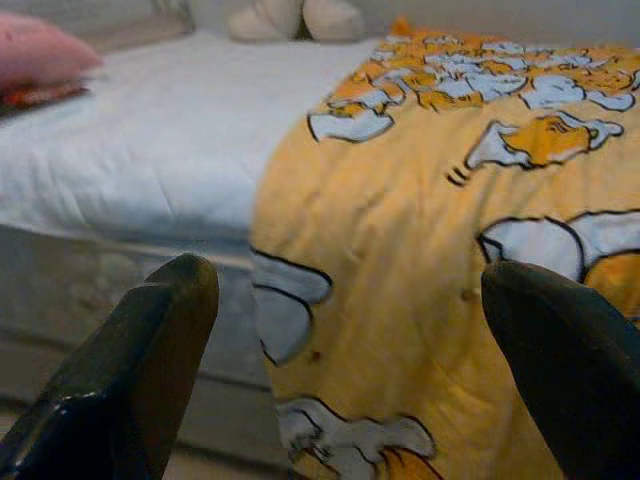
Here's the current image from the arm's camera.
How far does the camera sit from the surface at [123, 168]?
0.515 metres
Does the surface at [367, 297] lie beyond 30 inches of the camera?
Nope
